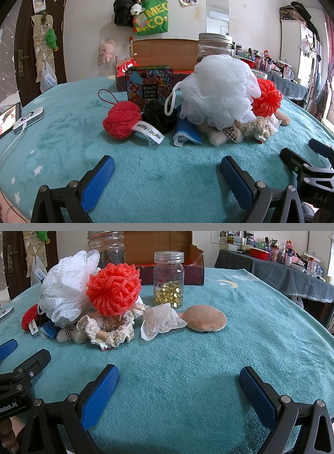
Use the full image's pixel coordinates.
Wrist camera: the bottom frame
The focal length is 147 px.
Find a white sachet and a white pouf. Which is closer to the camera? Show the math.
White sachet: at (161, 321), depth: about 15.3 cm
White pouf: at (66, 291), depth: about 10.7 cm
Comparison: 10.7 < 15.3
Closer: white pouf
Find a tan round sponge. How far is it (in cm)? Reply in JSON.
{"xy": [204, 321], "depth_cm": 16.2}
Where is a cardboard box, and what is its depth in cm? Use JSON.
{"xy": [161, 245], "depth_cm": 47.4}
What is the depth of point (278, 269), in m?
0.709
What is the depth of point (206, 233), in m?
1.180
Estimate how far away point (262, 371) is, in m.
0.111
